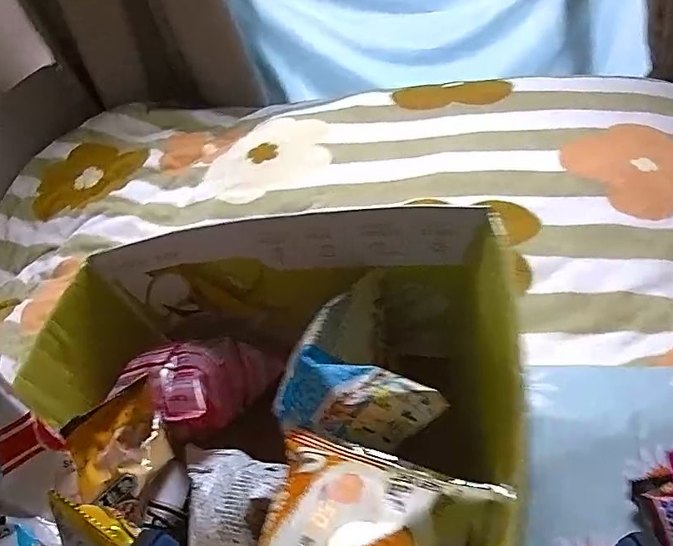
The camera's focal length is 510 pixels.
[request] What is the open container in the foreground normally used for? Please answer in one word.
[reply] Storage
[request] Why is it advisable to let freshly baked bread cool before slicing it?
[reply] Cooling allows the crumb to set, so the bread slices cleanly without becoming gummy.
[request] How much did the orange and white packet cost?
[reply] The price of the packet cannot be determined from the photo.
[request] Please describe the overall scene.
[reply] An open box with a yellow-green interior holds several colorful packets, including pink, blue, and orange ones. Behind it lies fabric with stripes and large flowers, and a light blue cloth hangs in the background.
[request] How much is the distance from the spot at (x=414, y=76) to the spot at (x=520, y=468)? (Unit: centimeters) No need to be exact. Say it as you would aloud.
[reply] one hundred forty-one centimetres
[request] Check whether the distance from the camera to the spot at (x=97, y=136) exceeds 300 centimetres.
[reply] no
